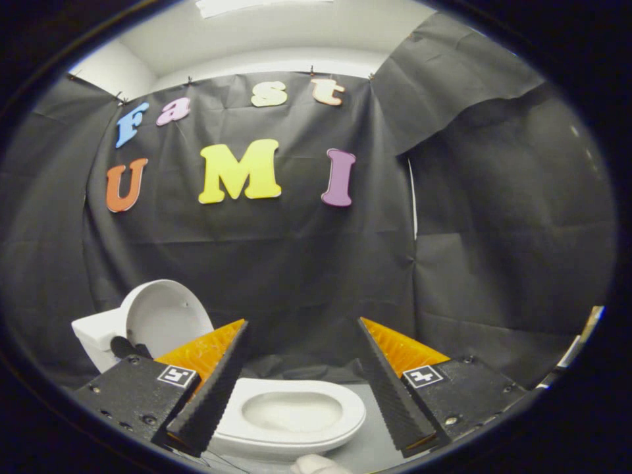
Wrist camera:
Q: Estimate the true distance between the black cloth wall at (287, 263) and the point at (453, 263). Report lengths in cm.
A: Approximately 72.6 centimeters.
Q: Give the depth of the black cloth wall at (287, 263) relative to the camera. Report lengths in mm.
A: Somewhere near 977 millimeters.
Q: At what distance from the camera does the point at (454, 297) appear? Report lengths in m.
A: Somewhere near 0.668 meters.
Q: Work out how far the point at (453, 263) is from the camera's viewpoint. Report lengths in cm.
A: 69.2 centimeters from the camera.
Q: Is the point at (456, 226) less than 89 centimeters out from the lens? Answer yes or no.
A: Yes
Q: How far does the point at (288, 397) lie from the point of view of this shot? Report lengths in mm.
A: The camera is 409 millimeters from the point at (288, 397).
